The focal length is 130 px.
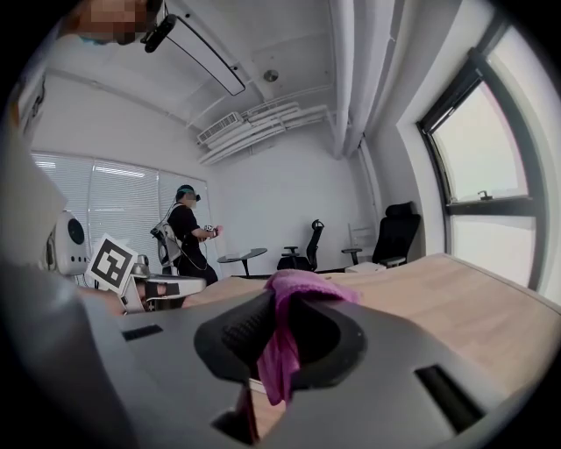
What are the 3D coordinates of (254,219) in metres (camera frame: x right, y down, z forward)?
(-0.566, -0.087, 2.528)

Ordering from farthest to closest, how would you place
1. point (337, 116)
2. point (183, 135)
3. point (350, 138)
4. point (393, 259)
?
point (183, 135)
point (350, 138)
point (337, 116)
point (393, 259)

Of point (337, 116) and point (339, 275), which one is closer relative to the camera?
point (339, 275)

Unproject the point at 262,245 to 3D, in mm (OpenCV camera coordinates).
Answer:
(-406, 417, 2487)

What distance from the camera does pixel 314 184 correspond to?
2180 millimetres

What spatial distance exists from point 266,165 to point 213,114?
146.2 centimetres

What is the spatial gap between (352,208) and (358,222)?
0.242 m

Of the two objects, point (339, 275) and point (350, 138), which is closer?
point (339, 275)

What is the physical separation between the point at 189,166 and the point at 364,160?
307.9 centimetres

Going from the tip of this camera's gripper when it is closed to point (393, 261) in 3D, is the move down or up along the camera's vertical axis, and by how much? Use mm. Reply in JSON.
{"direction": "down", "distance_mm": 209}

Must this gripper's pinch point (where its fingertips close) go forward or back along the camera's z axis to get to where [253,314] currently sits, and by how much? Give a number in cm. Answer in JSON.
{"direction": "back", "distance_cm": 3.5}

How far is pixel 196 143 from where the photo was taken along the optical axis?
2342mm

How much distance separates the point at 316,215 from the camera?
218.5 centimetres

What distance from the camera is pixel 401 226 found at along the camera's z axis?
1.058 metres

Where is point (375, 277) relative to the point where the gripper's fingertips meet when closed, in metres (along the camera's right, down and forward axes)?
(0.401, 0.176, 0.373)

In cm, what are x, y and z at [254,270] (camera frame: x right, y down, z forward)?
(-58.7, 93.5, 255.0)

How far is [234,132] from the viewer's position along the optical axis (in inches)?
78.33

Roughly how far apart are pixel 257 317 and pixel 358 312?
6.5cm

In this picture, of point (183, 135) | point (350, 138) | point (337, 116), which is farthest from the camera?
point (183, 135)

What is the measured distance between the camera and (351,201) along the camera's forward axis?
1.992 metres

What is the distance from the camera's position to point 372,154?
1527 millimetres

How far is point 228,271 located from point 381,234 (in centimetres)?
290.1

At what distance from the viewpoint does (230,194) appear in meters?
2.691

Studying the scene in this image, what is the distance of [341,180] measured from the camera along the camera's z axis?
203.5 centimetres

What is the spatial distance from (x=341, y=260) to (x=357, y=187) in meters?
1.242

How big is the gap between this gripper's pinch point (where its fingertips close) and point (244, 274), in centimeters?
283.6

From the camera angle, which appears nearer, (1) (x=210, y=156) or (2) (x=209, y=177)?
(1) (x=210, y=156)
